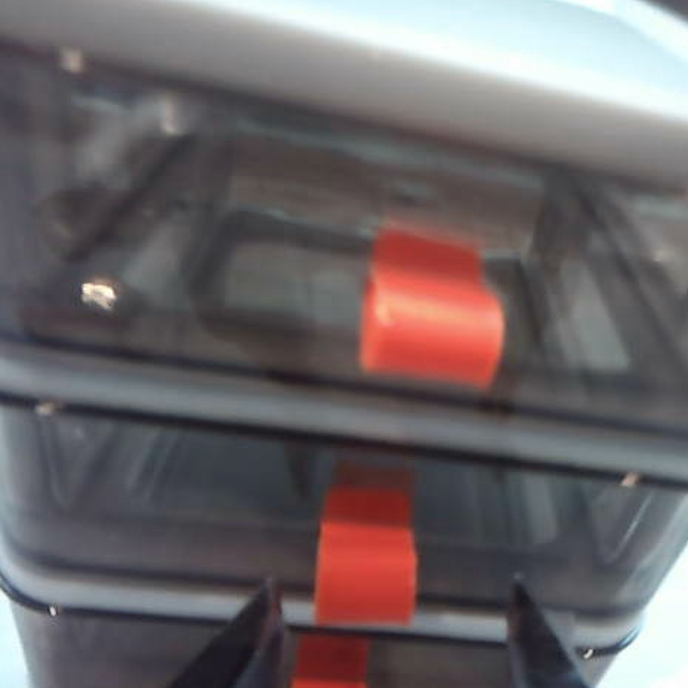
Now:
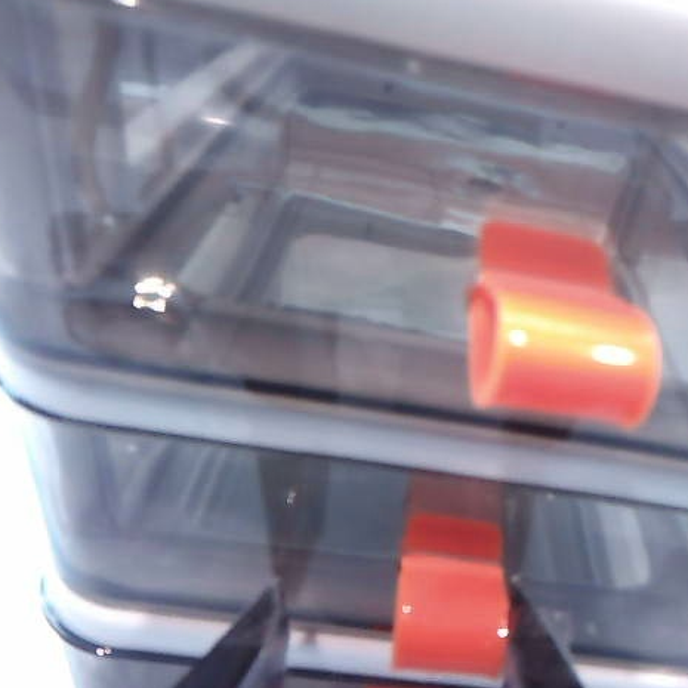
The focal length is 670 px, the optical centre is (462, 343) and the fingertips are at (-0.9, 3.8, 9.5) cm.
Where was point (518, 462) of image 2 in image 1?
[413, 426]
